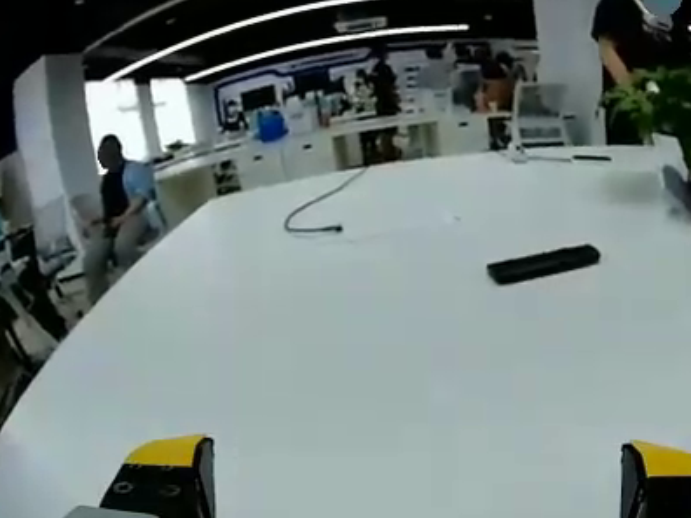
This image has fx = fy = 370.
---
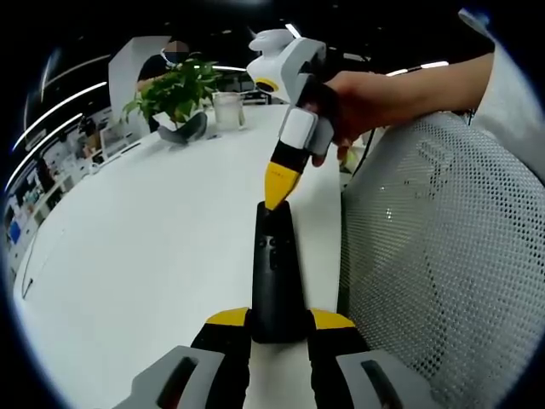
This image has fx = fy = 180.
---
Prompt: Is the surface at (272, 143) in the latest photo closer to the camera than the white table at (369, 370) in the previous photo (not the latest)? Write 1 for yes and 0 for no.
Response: 0

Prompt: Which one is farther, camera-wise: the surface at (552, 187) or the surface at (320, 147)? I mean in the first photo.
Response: the surface at (320, 147)

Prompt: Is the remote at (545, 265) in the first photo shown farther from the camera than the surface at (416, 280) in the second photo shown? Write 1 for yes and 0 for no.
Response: 1

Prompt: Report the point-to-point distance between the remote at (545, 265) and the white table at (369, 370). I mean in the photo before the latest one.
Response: 24.4 cm

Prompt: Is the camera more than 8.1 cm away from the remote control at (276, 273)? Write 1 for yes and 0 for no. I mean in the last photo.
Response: 1

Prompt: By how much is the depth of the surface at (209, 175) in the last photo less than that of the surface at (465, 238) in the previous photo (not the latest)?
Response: 22.9 cm

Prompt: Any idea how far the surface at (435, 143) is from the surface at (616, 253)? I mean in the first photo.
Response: 240.0 cm

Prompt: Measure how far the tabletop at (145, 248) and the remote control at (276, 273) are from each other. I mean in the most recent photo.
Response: 16.6 cm

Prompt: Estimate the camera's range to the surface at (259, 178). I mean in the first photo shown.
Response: 260.7 cm

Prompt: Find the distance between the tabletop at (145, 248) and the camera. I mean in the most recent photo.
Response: 16.9 cm

